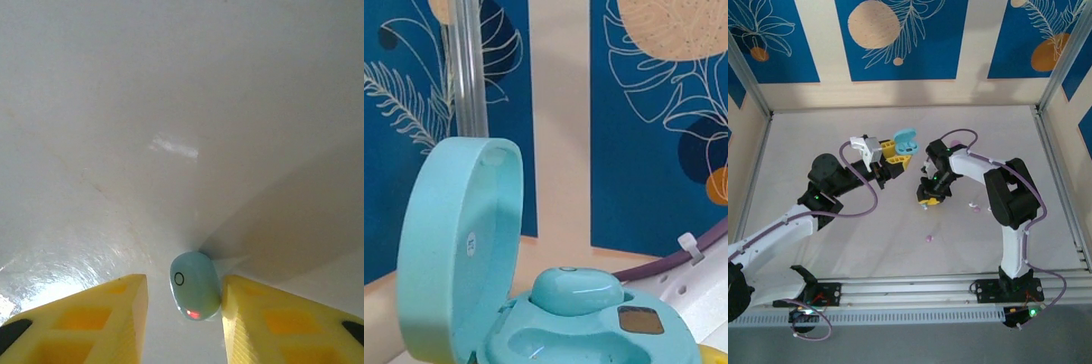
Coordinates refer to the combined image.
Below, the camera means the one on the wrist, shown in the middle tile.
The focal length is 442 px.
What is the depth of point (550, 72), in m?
0.751
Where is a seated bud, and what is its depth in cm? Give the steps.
Position in the image: (573, 289)
Edges: (532, 292), (623, 292)
Span in pixels = 623 - 532 = 91 px
Real span ≈ 1.9 cm
Depth = focal length * real span / span in pixels = 442 * 1.9 / 91 = 9.2 cm
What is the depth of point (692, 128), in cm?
67.6
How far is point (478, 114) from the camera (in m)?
0.820
